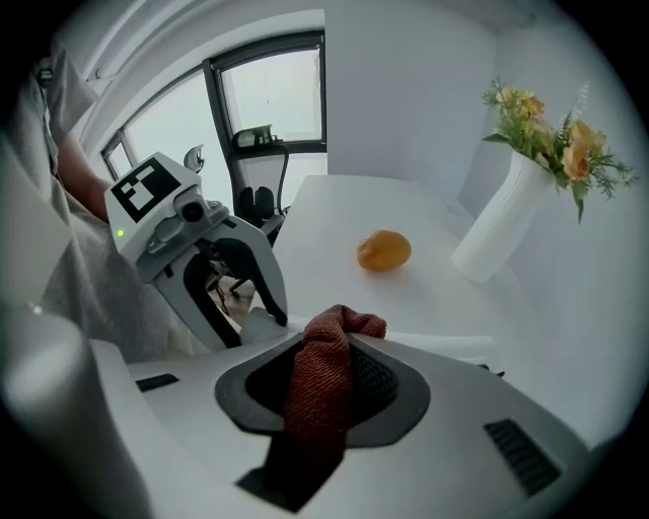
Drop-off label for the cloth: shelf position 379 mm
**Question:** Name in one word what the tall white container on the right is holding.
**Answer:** Flowers

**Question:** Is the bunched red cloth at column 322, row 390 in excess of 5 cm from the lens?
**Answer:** Yep.

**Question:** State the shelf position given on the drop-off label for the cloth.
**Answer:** 379 mm

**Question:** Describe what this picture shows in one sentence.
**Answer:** A wide-angle view shows a reddish cloth in the foreground, a white table with a round orange object and a vase of flowers, and a person at the left beside a white and black gripper device.

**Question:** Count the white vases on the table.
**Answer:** There is one white vase.

